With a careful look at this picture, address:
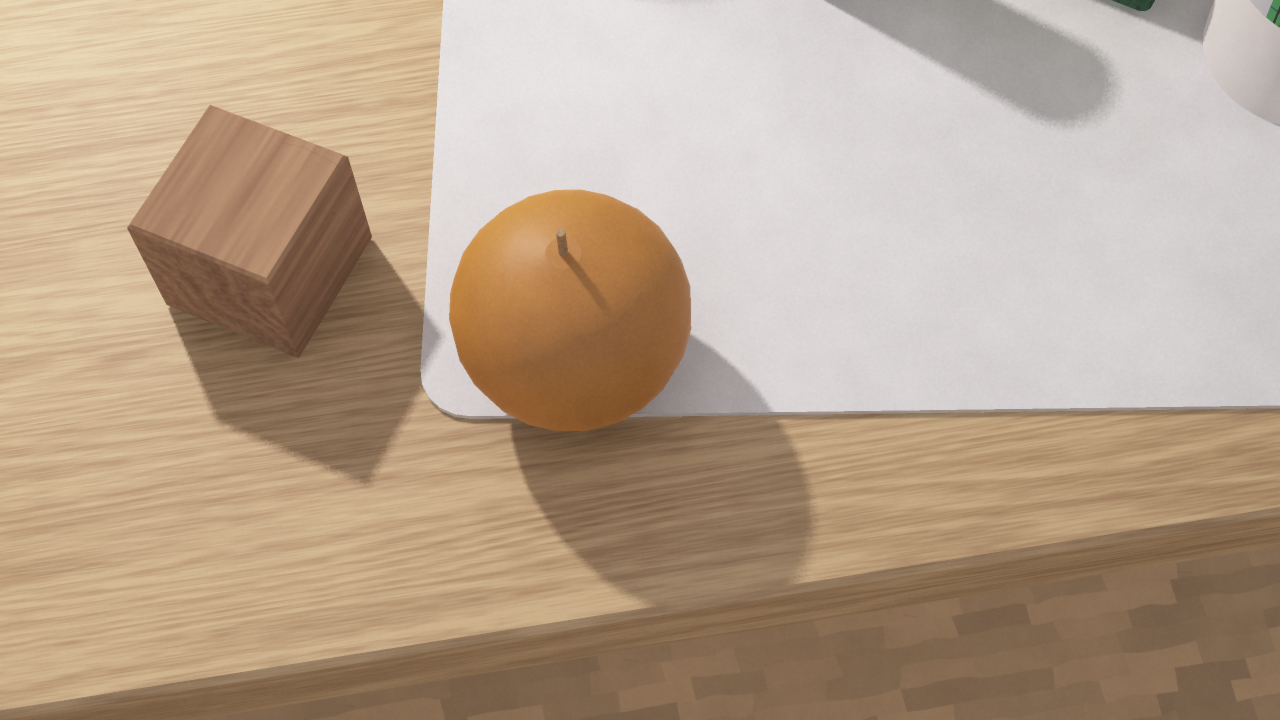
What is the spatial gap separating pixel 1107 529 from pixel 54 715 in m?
0.289

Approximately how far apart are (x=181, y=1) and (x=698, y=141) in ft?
0.581

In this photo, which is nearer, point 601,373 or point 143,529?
point 601,373

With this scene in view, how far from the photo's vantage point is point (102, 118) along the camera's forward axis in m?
0.591

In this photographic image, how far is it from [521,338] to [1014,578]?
0.157m

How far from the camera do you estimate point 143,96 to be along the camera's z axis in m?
0.595

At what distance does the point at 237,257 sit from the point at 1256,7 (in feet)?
0.980

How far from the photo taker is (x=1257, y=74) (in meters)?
0.562

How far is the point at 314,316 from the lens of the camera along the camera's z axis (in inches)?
21.54

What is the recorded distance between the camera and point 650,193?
0.569 metres

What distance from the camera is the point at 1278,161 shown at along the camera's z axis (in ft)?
1.863

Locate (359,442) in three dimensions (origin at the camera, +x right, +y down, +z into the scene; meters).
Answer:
(-0.080, 0.023, 0.536)

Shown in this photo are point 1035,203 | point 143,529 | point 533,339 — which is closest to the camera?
point 533,339

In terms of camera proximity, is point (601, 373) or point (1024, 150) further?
point (1024, 150)

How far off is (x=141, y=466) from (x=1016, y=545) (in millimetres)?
246

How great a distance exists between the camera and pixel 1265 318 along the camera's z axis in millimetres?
543

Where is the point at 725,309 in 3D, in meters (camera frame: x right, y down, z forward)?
(0.025, -0.015, 0.550)

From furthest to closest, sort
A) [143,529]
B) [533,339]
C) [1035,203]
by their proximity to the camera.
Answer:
[1035,203] → [143,529] → [533,339]

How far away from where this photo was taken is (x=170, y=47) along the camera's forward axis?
23.75 inches

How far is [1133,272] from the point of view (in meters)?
0.551

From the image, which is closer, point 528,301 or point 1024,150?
point 528,301

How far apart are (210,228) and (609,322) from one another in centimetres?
11.7

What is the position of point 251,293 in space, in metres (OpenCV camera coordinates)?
(-0.107, -0.018, 0.521)
